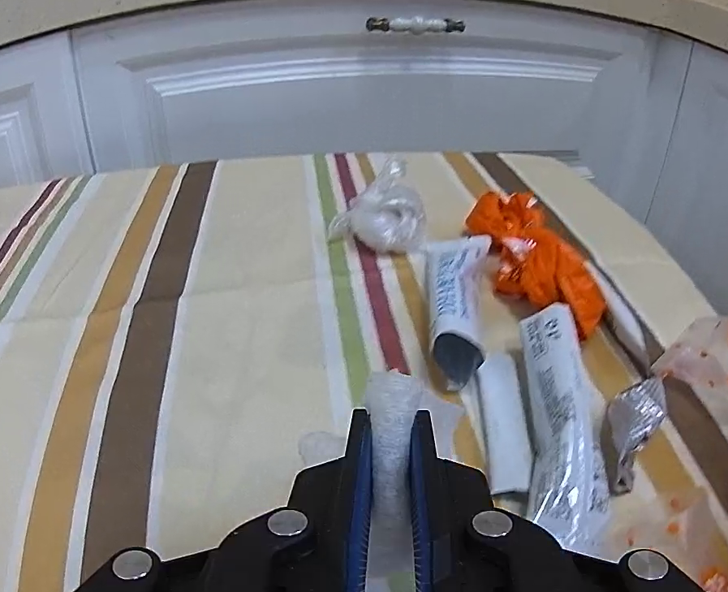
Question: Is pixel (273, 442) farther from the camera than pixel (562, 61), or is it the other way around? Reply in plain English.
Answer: Probably pixel (562, 61).

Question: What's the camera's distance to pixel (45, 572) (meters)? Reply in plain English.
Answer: The depth is 0.15 meters.

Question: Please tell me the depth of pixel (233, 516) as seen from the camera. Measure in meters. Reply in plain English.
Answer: About 0.19 meters from the camera.

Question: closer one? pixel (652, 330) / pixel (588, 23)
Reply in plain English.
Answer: Pixel (652, 330) is closer to the camera.

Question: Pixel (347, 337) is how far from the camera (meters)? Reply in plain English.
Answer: Somewhere near 0.27 meters.

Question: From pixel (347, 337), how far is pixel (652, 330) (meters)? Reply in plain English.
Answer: Looks like 0.19 meters.

